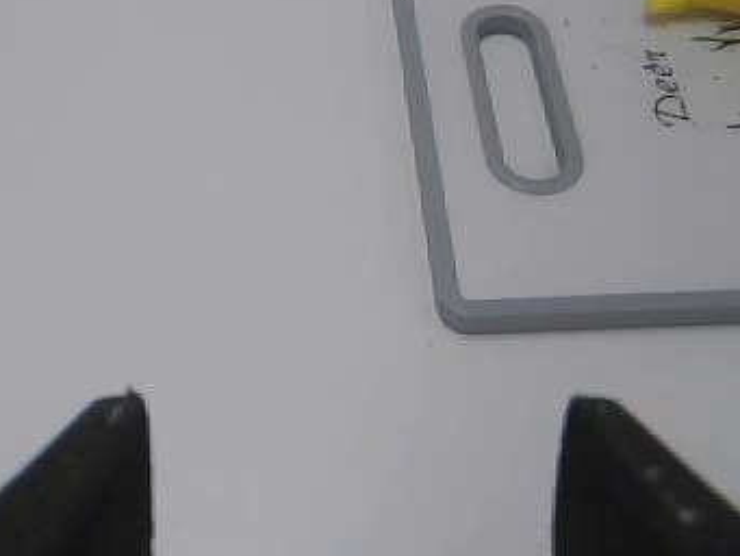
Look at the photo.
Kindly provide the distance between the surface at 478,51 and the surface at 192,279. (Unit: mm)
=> About 169 millimetres
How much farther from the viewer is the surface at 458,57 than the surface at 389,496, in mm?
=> About 111 millimetres
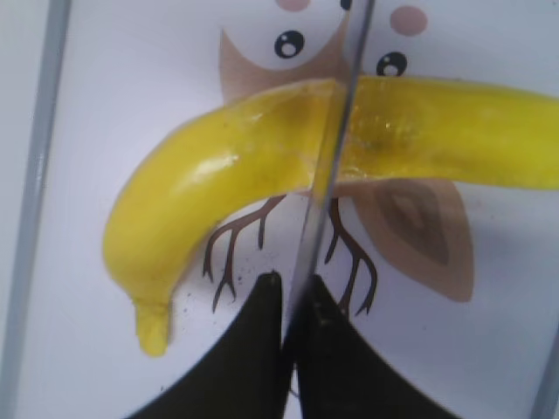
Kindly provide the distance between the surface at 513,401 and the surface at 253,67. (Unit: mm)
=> About 166 millimetres
